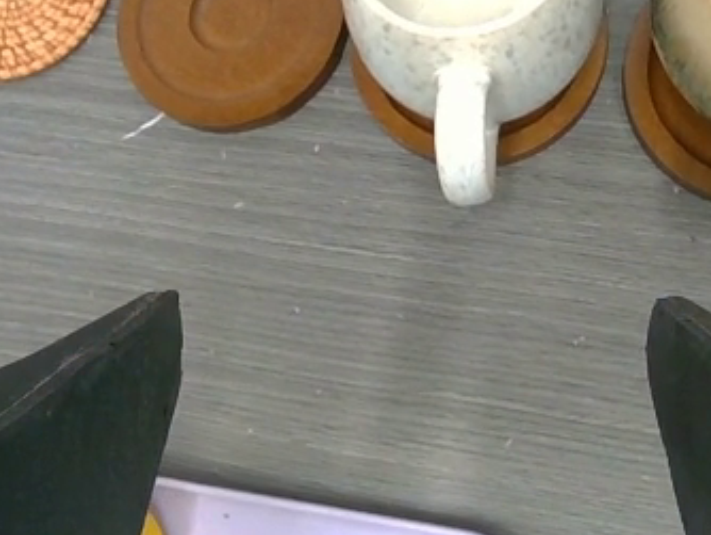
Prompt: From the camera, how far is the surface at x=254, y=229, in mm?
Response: 367 mm

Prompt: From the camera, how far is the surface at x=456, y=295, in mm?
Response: 340 mm

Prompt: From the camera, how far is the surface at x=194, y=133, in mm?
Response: 381 mm

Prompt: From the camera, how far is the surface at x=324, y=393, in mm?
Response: 348 mm

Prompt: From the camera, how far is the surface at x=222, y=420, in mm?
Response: 358 mm

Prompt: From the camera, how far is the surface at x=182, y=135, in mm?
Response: 383 mm

